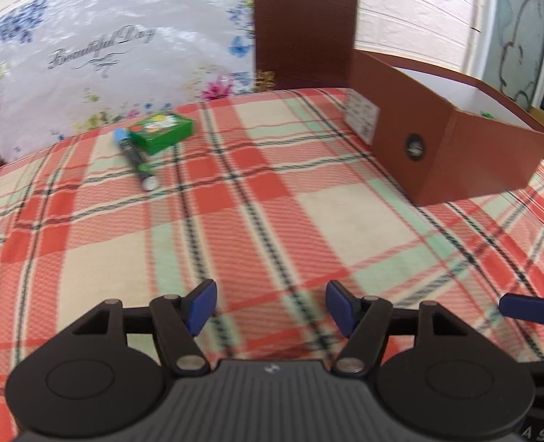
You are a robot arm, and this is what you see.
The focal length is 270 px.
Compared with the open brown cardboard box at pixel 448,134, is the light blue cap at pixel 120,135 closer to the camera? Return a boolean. false
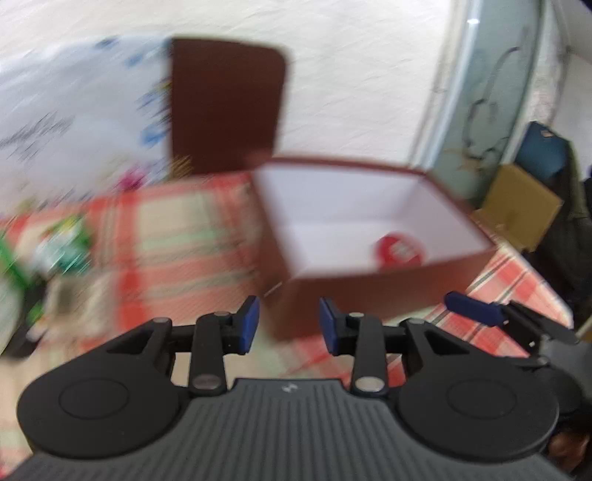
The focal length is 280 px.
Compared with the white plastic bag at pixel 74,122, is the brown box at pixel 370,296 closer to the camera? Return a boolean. true
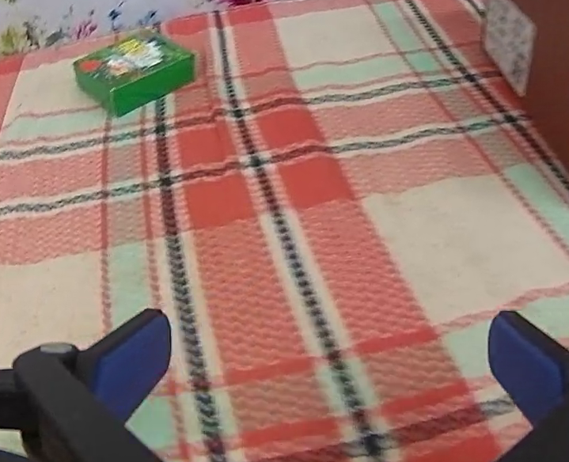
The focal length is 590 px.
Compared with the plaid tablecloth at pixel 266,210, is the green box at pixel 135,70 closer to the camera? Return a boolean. false
